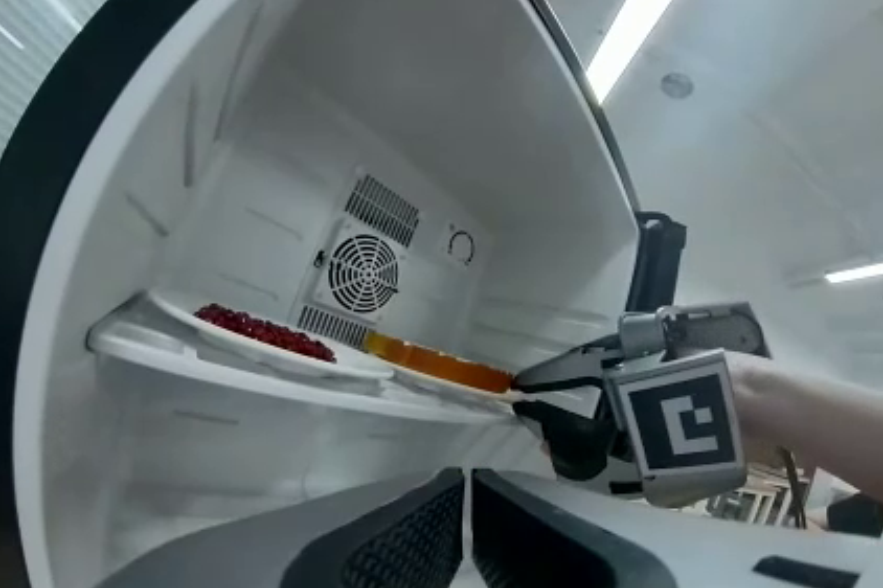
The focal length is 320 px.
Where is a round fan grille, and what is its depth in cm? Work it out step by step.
Pixel: (365, 268)
Edge pixels: (363, 235), (363, 312)
Size in pixels = 312 - 235 = 77 px
True size ≈ 8.0 cm
Depth = focal length · true size / size in pixels = 320 · 8.0 / 77 = 33.2 cm
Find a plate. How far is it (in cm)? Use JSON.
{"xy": [178, 312], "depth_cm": 10.2}
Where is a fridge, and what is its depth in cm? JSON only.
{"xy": [331, 120], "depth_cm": 26.3}
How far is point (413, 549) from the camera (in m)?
0.08
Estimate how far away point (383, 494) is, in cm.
8.5
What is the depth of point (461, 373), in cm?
23.4
